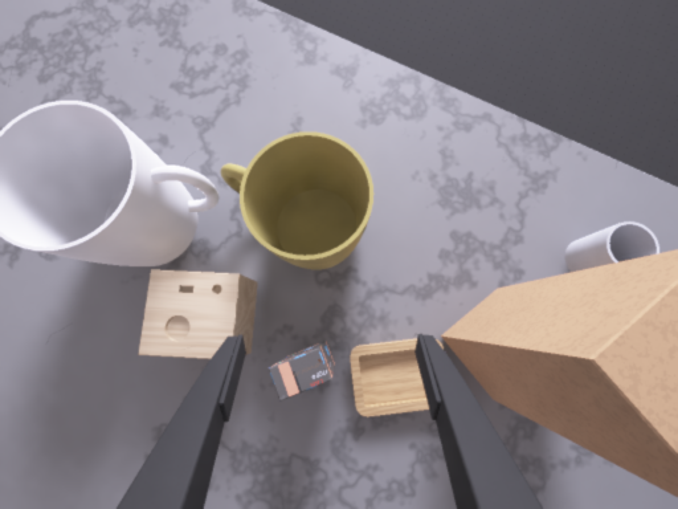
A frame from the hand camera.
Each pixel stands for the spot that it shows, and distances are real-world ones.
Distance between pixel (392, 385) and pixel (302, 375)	10.3cm
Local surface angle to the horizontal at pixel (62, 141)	89 degrees
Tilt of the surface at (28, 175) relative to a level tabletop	89 degrees
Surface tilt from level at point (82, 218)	84 degrees
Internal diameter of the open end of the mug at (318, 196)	8.5cm
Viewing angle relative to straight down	11 degrees
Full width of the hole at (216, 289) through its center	0.7cm
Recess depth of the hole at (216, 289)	0.6cm
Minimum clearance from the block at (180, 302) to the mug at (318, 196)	2.8cm
